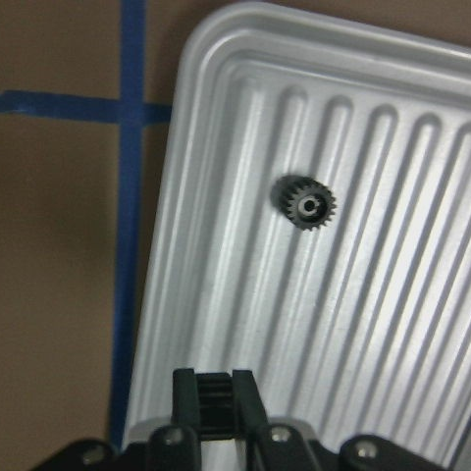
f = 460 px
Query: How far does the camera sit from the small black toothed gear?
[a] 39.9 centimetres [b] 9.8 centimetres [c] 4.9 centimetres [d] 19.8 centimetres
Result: d
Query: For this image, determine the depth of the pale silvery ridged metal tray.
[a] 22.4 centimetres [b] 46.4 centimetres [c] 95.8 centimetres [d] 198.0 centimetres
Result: a
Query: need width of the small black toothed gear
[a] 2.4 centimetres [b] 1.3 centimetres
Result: a
